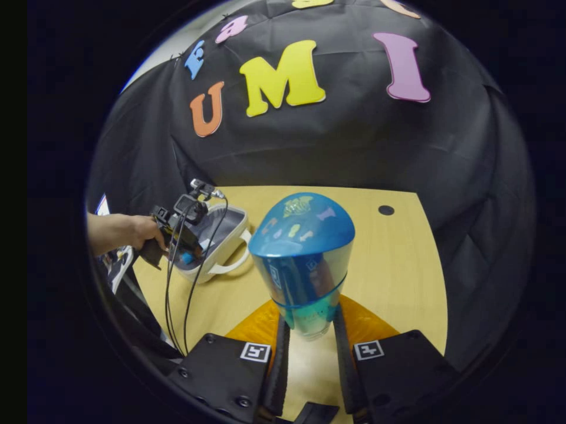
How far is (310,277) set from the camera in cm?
6.7

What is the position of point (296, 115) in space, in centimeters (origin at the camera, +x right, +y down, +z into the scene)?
(3.8, -41.9, 65.2)

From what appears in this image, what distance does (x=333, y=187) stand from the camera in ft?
2.486

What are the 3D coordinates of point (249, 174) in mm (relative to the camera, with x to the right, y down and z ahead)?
(-167, -213, 940)

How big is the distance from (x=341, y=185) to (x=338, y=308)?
710 millimetres

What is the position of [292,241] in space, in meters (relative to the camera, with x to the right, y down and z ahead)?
(0.003, 0.011, 0.064)

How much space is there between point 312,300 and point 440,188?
76.6 centimetres

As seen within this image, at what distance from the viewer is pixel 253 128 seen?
0.756m

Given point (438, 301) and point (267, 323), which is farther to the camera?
point (438, 301)

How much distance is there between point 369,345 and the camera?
0.197 feet

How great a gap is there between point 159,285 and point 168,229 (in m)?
0.322

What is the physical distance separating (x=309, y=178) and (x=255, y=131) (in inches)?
13.12

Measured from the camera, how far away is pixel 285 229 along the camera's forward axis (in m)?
0.068

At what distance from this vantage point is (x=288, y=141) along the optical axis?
73.6 centimetres

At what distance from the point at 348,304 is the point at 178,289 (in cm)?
53.6

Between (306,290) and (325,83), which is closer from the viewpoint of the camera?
(306,290)

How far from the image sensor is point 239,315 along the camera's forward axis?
361mm

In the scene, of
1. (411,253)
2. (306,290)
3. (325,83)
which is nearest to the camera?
(306,290)

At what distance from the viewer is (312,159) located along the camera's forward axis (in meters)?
0.742

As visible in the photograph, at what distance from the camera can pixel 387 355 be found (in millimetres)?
50

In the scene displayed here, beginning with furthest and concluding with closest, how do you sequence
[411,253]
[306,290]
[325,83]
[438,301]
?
1. [325,83]
2. [411,253]
3. [438,301]
4. [306,290]

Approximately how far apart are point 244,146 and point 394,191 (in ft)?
2.220

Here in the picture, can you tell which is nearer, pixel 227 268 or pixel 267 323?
pixel 267 323
